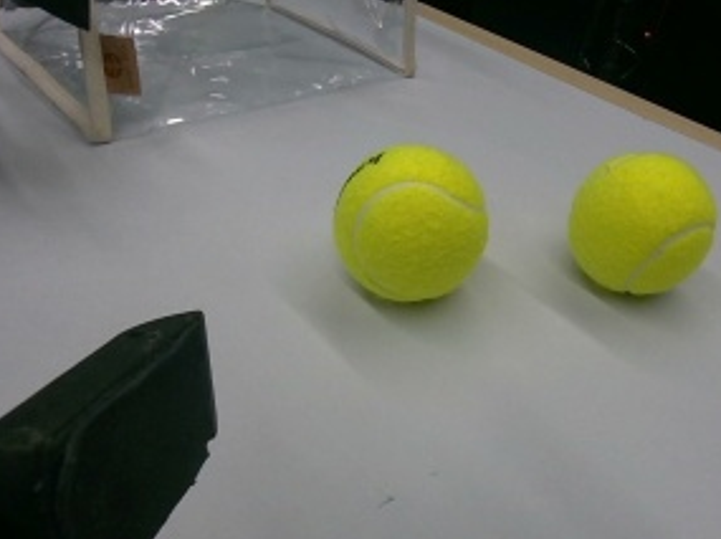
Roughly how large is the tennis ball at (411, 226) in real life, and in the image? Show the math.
Actual size ≈ 6.2 cm
Opposite edges: (411, 145), (411, 299)
Size in the image = 299 - 145 = 154 px
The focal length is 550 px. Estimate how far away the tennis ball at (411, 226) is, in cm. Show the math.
Distance = focal length * actual size / size in the image = 550 * 6.2 / 154 = 22.1 cm
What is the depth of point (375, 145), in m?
0.361
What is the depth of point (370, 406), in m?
0.208
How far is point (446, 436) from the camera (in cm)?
20.2
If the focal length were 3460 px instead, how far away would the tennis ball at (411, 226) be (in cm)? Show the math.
Distance = focal length * actual size / size in the image = 3460 * 6.2 / 154 = 139.3 cm
